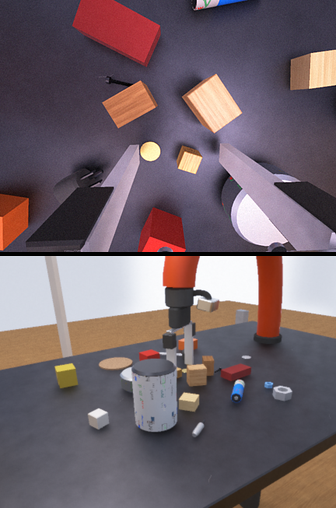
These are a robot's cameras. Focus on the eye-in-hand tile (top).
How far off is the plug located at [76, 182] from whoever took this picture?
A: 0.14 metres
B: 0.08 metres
A
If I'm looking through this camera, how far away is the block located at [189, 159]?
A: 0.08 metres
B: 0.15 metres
B
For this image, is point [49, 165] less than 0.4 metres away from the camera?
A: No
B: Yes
B
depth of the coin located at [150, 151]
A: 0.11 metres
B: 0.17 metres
B
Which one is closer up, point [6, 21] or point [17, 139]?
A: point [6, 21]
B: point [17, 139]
A
